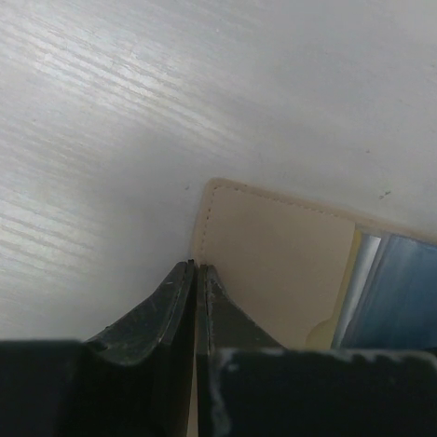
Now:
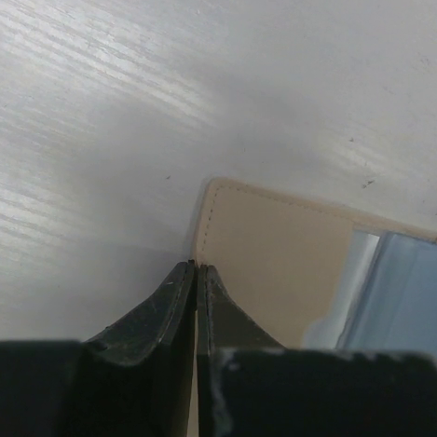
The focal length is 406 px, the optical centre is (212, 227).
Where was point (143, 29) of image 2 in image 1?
[165, 47]
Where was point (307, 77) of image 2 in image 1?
[322, 91]
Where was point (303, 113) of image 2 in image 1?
[318, 125]
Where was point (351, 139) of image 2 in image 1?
[367, 150]
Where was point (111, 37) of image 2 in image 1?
[134, 55]
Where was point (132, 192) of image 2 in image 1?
[153, 202]
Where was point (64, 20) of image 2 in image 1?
[91, 40]
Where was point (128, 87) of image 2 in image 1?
[149, 101]
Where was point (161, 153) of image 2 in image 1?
[181, 164]
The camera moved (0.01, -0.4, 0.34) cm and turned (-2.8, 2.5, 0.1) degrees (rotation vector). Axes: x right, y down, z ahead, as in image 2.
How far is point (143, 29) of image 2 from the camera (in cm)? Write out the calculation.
Match in image 1: (165, 47)
Lens distortion: small
Without the rotation = (165, 47) rotated by (2.8, -2.5, -0.1) degrees = (145, 22)
Disparity in y = 22 - 29 = -7 px, too small to triangulate
Depth ≈ 13.0 cm
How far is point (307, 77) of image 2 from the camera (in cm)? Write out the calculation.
Match in image 1: (322, 91)
Lens distortion: small
Without the rotation = (322, 91) rotated by (2.8, -2.5, -0.1) degrees = (305, 70)
Disparity in y = 70 - 77 = -7 px, too small to triangulate
Depth ≈ 14.5 cm
